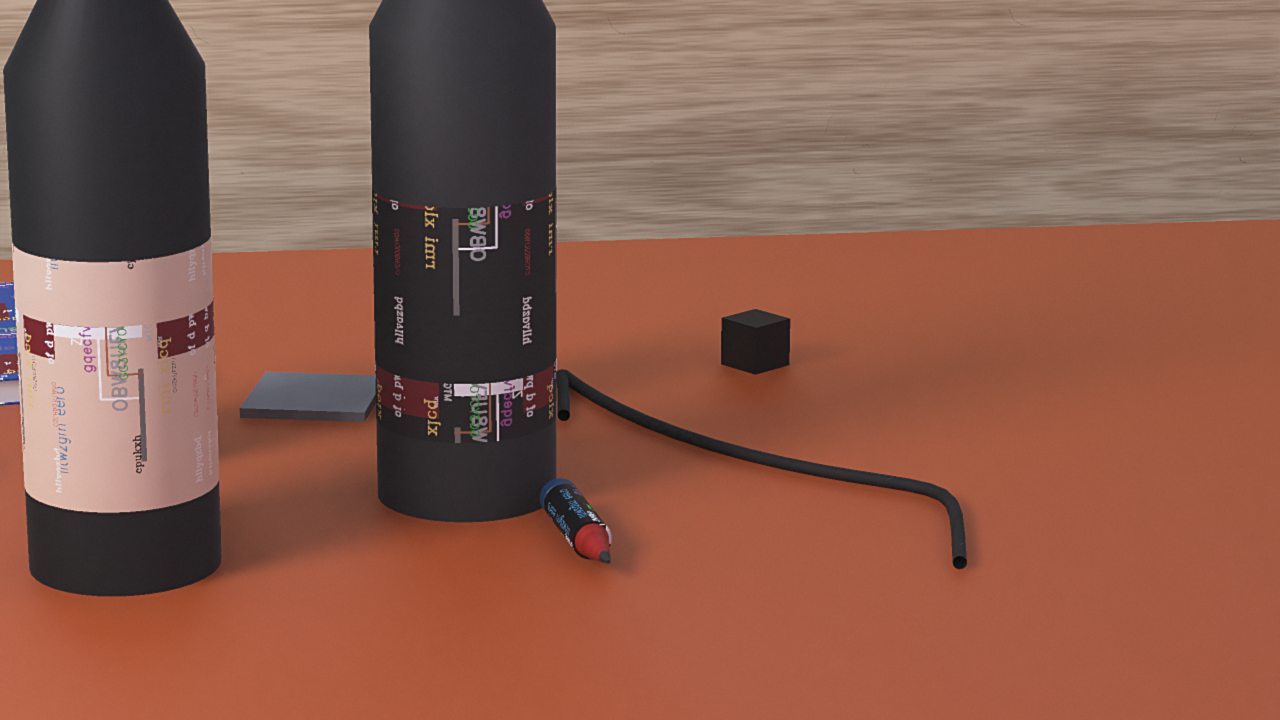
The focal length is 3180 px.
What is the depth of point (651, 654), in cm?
136.4
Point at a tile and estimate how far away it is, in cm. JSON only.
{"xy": [311, 397], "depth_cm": 169.5}
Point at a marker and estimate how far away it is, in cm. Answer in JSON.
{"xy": [576, 520], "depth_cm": 147.6}
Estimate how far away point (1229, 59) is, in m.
2.234
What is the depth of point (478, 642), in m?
1.376
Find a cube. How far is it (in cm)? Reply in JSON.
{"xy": [755, 341], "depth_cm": 175.3}
